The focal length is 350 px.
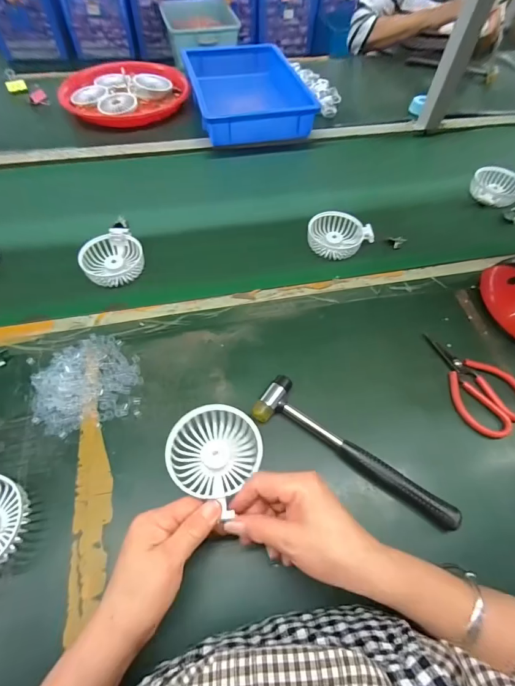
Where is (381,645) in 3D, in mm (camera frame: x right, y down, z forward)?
(82, 200, 229)

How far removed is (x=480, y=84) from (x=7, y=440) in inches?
53.40

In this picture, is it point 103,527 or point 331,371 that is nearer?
point 103,527

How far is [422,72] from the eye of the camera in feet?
3.458

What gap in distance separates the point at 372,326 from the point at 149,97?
764 millimetres

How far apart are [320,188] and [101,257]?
0.536m

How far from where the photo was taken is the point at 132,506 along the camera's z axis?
36.7 cm

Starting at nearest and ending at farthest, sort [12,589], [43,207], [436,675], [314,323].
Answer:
[436,675]
[12,589]
[314,323]
[43,207]

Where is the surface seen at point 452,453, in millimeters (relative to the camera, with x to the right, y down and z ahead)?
(240, 136, 426)

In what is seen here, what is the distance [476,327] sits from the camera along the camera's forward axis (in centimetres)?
49.5

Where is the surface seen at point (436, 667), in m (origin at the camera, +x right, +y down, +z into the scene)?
(0.106, 0.193, 0.205)

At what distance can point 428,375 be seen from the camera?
45.4 cm

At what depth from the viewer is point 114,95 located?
0.792 m

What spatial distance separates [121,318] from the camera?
48.0cm

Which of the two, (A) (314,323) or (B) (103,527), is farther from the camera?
(A) (314,323)

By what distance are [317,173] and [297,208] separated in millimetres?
89

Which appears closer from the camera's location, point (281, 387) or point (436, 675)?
point (436, 675)

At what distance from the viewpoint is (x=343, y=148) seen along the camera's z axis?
79.1 centimetres

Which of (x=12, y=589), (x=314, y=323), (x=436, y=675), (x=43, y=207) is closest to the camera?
(x=436, y=675)

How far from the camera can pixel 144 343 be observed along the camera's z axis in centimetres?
46.1

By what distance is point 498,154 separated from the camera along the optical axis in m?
0.687

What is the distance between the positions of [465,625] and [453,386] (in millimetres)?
261
